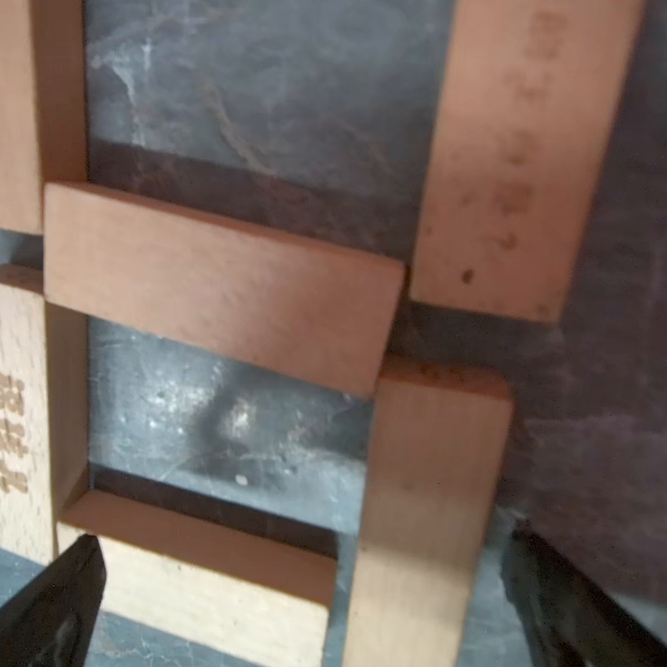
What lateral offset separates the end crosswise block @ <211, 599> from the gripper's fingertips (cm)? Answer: 2.4 cm to the left
